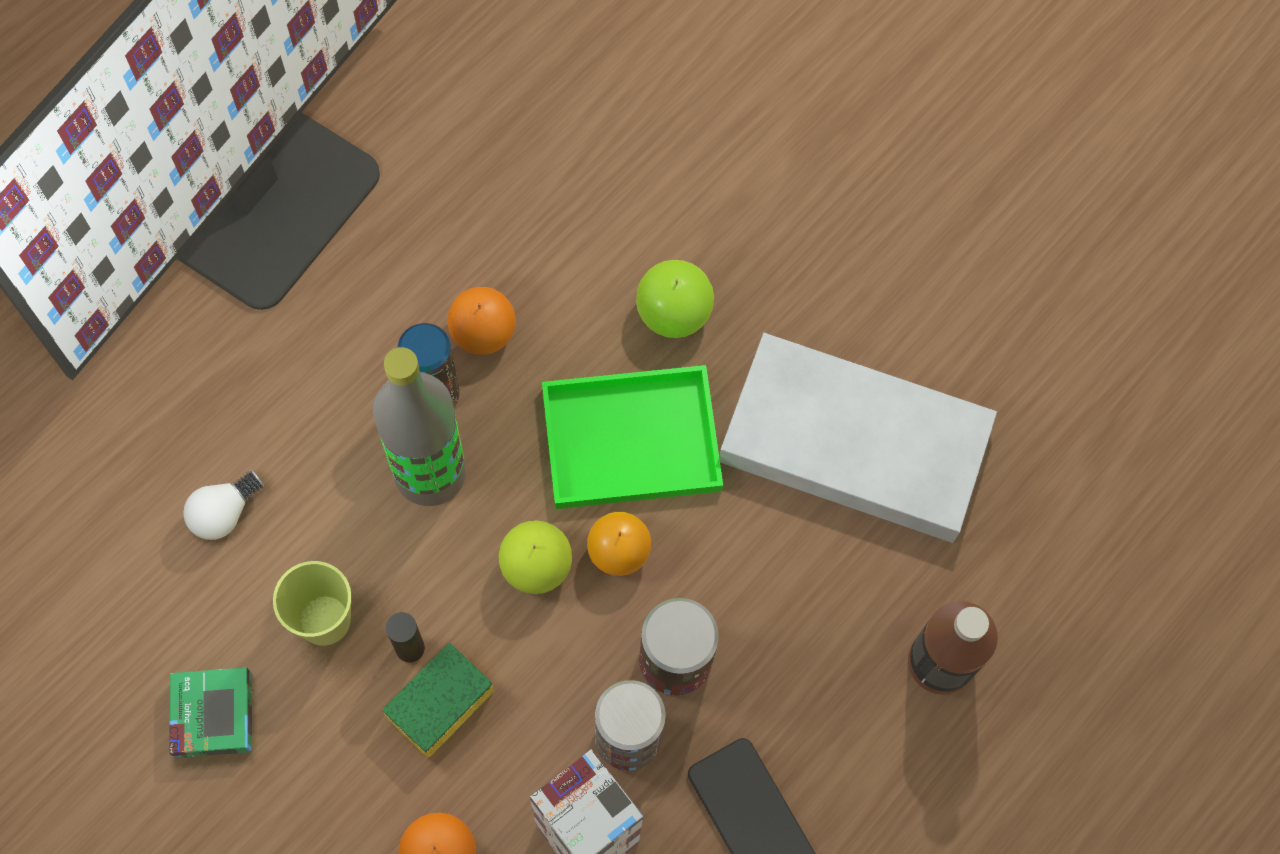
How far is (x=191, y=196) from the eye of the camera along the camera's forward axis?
5.930 feet

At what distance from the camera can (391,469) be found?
1.811 meters

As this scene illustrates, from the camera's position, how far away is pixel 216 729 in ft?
5.756

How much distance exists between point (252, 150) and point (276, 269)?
14.1 cm

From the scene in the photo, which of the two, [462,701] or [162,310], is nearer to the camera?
[462,701]

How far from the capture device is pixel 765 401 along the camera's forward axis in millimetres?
1873

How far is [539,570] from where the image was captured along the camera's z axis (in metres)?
1.780

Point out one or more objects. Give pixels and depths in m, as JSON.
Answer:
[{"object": "box", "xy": [586, 811], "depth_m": 1.574}, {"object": "tray", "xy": [631, 437], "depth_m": 1.895}]

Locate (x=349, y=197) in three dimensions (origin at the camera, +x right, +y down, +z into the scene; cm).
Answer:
(-32.1, -25.3, 197.7)

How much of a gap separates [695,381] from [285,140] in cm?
53.6

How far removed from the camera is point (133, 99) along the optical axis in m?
1.609

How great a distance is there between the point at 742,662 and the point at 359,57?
2.693 ft

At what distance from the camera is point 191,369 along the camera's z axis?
1913 millimetres

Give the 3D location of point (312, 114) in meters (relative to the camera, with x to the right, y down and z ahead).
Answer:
(-0.370, -0.353, 2.023)

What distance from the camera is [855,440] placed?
6.103ft

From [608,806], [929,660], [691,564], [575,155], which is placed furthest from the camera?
[575,155]

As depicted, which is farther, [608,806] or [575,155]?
[575,155]

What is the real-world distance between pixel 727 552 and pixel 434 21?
0.715m
